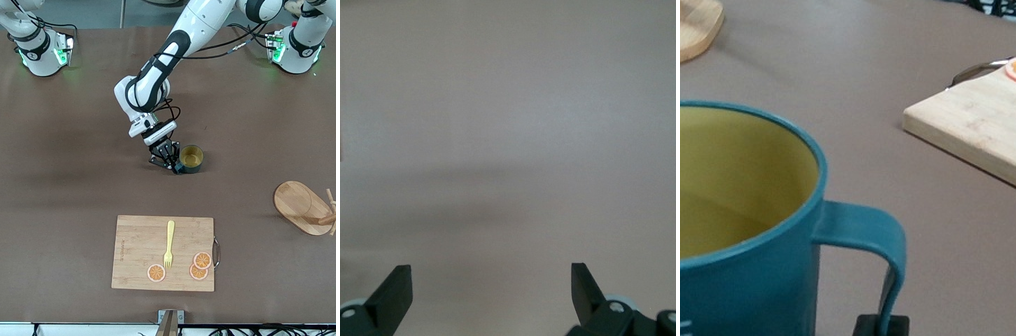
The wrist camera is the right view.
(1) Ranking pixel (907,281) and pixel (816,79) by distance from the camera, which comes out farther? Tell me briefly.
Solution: In this photo, of pixel (907,281) and pixel (816,79), the more distant one is pixel (816,79).
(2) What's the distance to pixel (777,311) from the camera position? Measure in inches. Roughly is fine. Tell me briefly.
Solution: In camera coordinates, pixel (777,311) has a depth of 4 inches.
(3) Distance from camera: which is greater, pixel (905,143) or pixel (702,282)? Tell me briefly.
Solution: For pixel (905,143) versus pixel (702,282), the deeper object is pixel (905,143).
